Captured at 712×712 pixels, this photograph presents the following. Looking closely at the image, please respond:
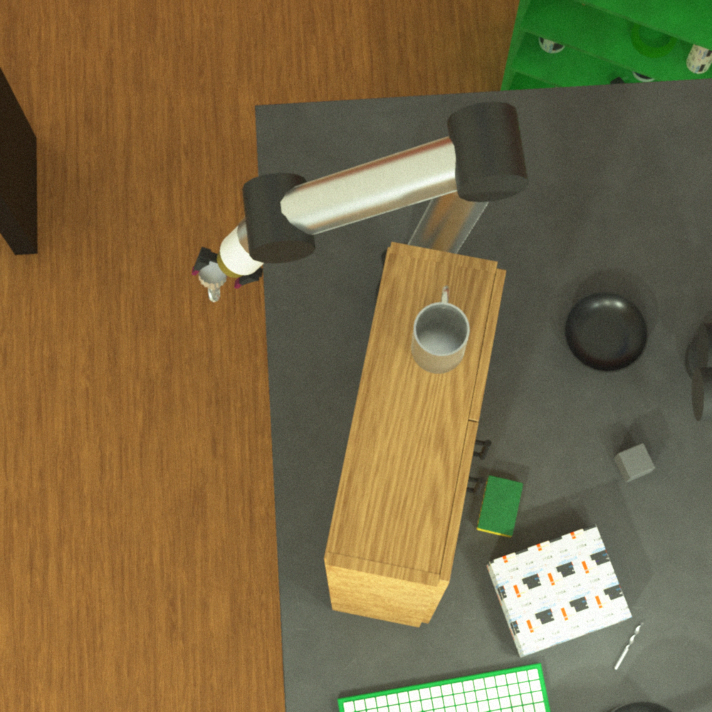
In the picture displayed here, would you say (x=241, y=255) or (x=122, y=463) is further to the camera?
(x=122, y=463)

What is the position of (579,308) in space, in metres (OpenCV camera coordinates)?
(0.413, -0.087, 2.761)

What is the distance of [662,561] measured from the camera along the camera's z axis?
2.656 metres

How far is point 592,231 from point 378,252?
1.331 ft

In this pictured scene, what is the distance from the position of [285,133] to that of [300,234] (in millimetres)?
659

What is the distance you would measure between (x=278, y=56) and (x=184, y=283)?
2.146 ft

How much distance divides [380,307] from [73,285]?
5.703ft

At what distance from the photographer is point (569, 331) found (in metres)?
2.751

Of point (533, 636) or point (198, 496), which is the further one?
point (198, 496)

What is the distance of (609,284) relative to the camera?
9.160 ft

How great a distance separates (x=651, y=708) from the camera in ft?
8.465

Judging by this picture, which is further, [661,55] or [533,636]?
[661,55]

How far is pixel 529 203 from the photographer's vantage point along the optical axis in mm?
2834

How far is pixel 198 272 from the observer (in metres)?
2.483

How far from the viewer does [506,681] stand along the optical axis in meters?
2.588

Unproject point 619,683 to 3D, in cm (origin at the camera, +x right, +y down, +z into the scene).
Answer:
(45.8, 56.9, 260.0)

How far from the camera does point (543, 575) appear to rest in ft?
8.480
